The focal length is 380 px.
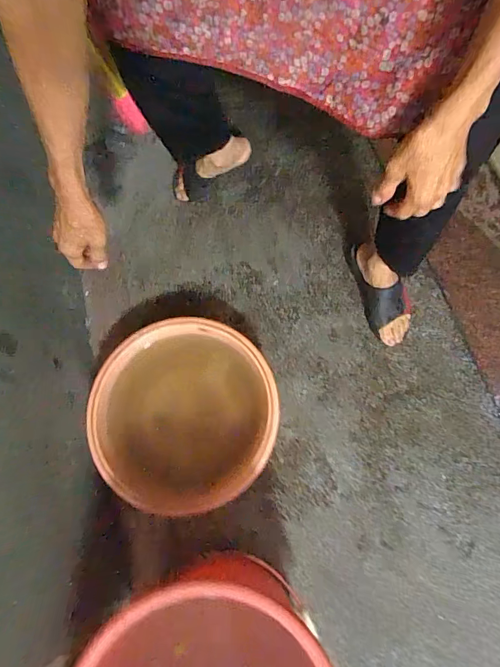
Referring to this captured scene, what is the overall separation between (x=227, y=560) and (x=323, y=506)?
0.210 meters

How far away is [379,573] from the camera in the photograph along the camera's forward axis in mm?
704

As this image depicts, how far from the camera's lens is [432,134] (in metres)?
0.387

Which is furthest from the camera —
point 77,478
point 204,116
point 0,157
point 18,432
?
point 204,116

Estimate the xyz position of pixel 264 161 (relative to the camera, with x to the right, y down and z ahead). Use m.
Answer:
(0.038, -0.451, 1.005)

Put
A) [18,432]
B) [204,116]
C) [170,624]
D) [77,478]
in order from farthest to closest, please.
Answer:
[204,116]
[77,478]
[18,432]
[170,624]

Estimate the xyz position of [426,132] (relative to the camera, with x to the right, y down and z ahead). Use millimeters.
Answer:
(178, -202, 389)

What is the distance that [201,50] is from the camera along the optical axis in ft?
1.615

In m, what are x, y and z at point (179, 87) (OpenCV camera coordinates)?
(-0.164, -0.577, 0.898)

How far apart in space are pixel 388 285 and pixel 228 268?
1.219ft

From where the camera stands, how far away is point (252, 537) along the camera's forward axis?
2.410 ft

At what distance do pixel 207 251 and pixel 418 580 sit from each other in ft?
2.667

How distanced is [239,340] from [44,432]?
37.7 centimetres

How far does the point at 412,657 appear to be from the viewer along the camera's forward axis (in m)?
0.657

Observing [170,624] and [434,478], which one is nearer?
[170,624]

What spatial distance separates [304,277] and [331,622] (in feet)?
2.267

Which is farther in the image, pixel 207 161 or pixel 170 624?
pixel 207 161

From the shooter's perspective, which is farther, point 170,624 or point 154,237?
point 154,237

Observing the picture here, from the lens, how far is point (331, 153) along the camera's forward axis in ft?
3.301

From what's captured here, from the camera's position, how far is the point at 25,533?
0.545 metres

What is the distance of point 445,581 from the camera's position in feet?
2.261

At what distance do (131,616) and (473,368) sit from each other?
760 mm

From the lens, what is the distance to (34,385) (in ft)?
2.150
